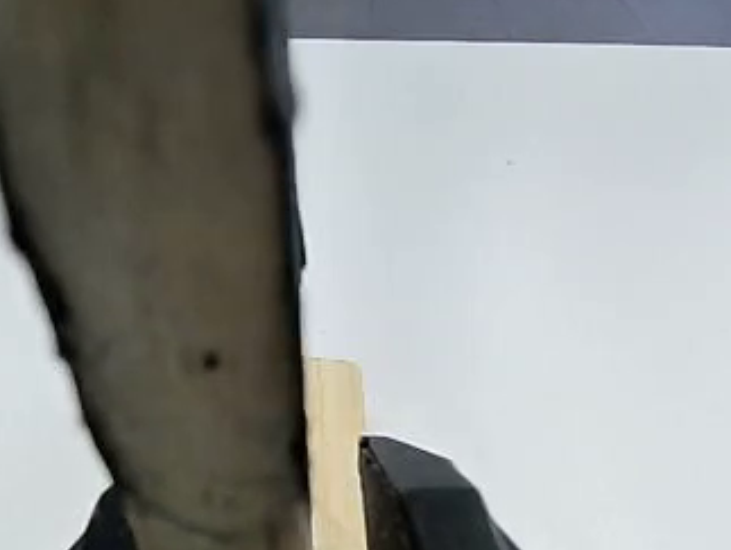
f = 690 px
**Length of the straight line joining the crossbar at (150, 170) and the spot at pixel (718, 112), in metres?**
0.378 metres

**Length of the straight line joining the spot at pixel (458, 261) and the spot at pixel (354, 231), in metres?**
0.042 metres

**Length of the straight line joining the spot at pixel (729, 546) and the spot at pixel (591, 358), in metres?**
0.070 metres

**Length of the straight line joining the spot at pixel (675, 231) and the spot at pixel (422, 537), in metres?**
0.247 metres

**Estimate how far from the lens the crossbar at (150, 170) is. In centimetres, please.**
3.8 centimetres

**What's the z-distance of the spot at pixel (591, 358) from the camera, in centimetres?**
22.3 centimetres

